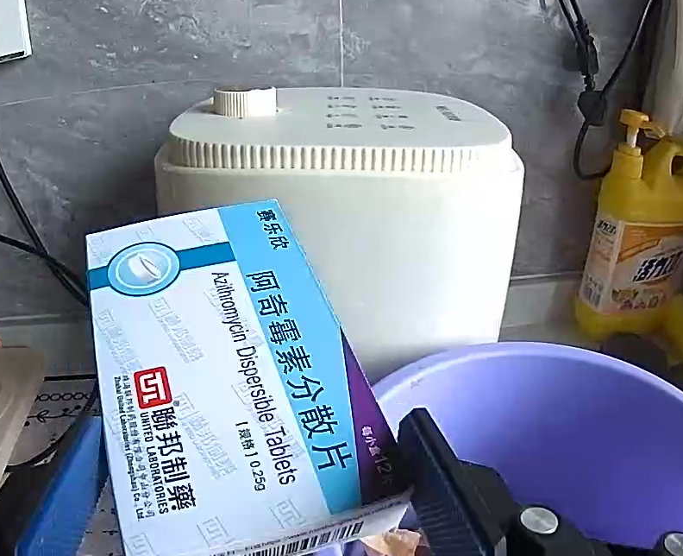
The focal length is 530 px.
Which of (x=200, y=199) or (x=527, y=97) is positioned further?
(x=527, y=97)

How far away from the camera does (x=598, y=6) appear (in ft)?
1.444

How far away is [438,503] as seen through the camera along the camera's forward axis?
9.0cm

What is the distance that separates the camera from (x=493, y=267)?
26.4cm

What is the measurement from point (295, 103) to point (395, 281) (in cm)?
14.9

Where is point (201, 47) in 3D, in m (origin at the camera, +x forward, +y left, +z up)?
(0.391, 0.108, 0.188)

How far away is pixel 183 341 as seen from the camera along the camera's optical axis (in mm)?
120

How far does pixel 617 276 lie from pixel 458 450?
34.6 centimetres

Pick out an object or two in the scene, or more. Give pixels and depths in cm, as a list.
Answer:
- purple bin (675, 447): 21.2 cm
- yellow detergent bottle (642, 231): 47.9 cm

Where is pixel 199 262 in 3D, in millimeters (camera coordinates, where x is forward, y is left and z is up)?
(139, 38, 4)

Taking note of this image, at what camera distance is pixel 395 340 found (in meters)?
0.261

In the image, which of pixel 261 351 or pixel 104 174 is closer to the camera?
pixel 261 351

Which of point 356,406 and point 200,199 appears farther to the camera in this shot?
point 200,199

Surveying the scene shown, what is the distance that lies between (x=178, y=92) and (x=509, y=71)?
0.991 feet

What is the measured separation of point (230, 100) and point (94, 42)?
181mm

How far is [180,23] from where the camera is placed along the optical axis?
1.238 ft

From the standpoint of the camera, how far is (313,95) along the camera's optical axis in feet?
1.167

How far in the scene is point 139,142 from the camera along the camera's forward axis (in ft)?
1.358
